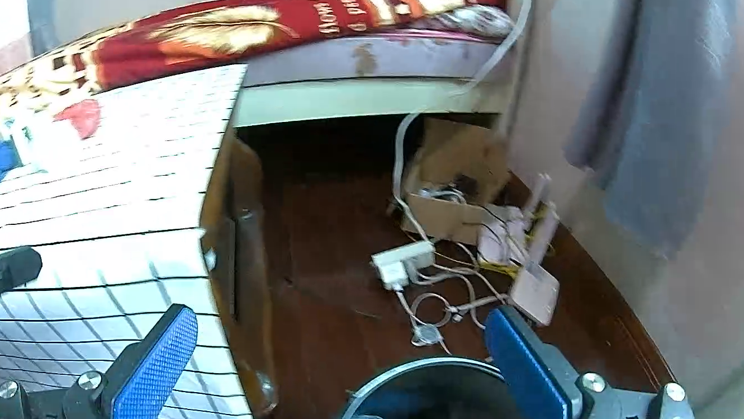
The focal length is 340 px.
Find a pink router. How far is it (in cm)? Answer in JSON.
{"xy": [536, 286], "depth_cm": 66.1}
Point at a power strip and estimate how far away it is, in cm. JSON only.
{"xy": [402, 261], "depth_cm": 72.4}
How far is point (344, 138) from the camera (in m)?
1.310
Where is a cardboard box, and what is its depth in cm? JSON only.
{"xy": [455, 180], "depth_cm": 98.8}
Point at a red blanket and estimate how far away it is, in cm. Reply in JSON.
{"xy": [237, 29], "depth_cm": 63.8}
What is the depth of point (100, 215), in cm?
22.9
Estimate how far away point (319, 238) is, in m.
0.868
